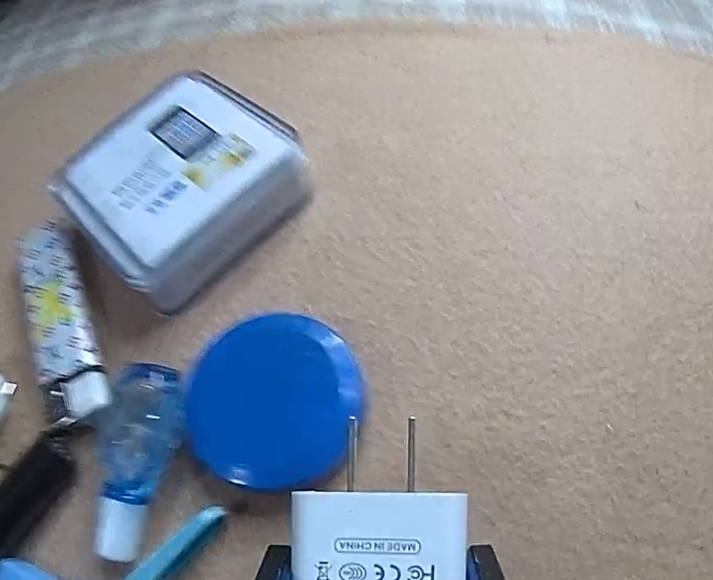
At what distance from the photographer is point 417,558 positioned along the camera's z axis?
10.0cm

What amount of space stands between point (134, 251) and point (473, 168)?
0.115 meters

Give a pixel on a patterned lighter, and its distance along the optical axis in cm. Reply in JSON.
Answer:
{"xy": [59, 317], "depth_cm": 17.2}

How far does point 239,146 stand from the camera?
17.7 centimetres

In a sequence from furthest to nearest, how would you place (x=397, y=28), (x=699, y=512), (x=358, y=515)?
(x=397, y=28)
(x=699, y=512)
(x=358, y=515)

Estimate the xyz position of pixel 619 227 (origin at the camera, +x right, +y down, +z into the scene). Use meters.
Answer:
(0.088, -0.025, 0.178)

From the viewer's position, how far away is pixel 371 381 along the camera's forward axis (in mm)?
160

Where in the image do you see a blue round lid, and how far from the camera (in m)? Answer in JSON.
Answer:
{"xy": [275, 399], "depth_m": 0.146}

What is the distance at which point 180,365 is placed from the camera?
0.170 m

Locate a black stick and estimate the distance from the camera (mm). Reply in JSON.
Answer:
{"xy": [18, 504], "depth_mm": 139}

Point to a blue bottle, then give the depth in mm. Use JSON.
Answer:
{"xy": [130, 459], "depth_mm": 143}

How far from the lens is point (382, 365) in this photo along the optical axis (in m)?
0.163

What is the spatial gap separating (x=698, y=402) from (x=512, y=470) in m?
0.064

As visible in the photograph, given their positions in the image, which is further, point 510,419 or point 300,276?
point 300,276

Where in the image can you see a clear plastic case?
[183, 187]

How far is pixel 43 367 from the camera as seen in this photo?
0.164 meters

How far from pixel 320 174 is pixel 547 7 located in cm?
15.0

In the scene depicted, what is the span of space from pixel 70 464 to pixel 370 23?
0.216 metres

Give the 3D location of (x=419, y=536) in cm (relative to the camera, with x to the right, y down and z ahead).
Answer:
(1.2, 4.7, 10.2)

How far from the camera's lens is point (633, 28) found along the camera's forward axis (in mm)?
236

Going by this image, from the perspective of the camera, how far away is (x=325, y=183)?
0.645ft

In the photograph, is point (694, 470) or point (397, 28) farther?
point (397, 28)
